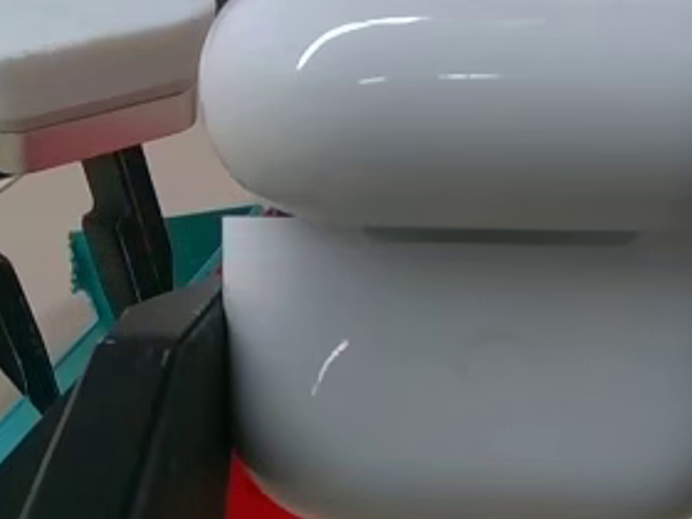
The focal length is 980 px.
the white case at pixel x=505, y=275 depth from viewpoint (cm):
8.5
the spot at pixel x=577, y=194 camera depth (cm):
7.6
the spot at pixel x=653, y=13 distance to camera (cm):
7.3
